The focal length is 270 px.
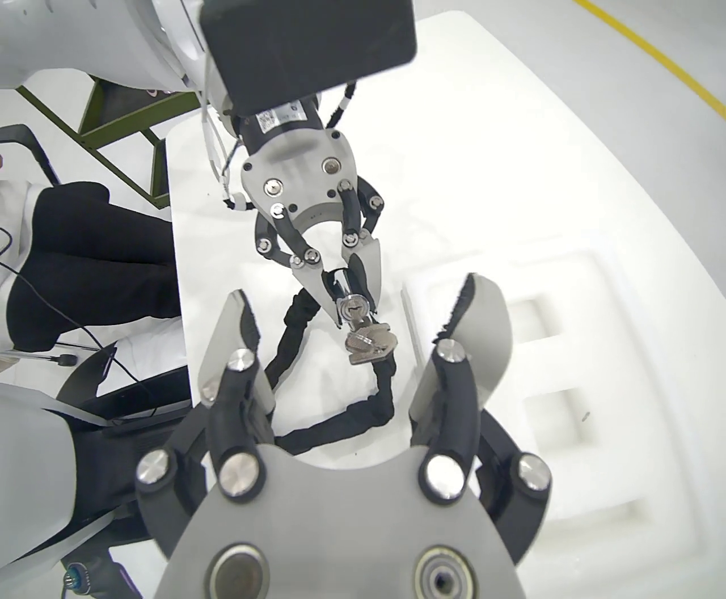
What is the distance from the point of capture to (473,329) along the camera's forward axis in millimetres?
88

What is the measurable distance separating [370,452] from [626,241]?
1.209ft

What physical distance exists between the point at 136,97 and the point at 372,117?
3.123 ft

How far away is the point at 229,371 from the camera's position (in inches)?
3.44

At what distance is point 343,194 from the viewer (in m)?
0.177

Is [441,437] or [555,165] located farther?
[555,165]

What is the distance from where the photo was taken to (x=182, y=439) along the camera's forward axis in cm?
8.0

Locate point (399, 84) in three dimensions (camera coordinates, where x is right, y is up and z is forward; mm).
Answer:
(79, 338, 427)

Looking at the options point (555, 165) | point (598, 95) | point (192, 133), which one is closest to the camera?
point (555, 165)

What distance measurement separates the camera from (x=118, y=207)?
64.4 centimetres

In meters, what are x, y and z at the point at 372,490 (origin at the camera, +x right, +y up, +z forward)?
(0.005, -0.042, 0.056)

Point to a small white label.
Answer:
[276,116]

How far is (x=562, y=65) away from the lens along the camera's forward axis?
1243mm

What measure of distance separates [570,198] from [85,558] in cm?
103.1

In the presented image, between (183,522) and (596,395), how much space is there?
1.014 feet

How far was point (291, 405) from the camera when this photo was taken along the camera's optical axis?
1.000ft

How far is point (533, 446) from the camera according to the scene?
0.741ft

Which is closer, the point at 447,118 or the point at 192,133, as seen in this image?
the point at 447,118
